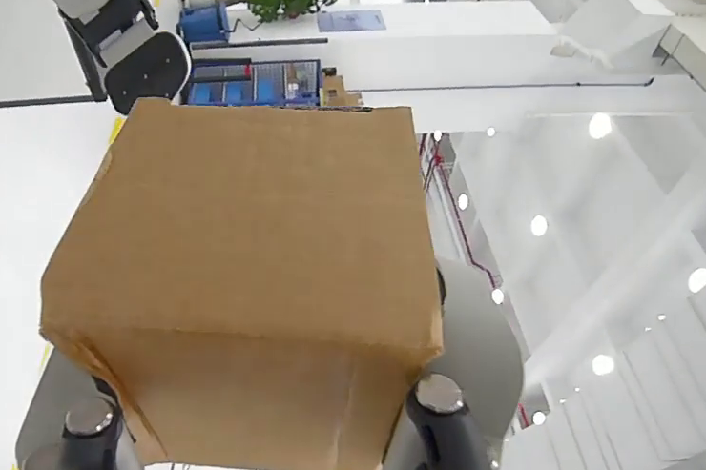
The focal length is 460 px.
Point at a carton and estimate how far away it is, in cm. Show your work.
Position in the image: (246, 267)
Edge pixels: (41, 283), (440, 295)
Apparent span = sqrt((440 - 41)^2 + (295 - 283)^2) = 399 px
Physical span ≈ 7.8 cm
Depth = focal length * physical span / apparent span = 460 * 7.8 / 399 = 9.0 cm
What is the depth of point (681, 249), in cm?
437.4
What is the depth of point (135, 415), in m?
0.106
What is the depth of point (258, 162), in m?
0.112
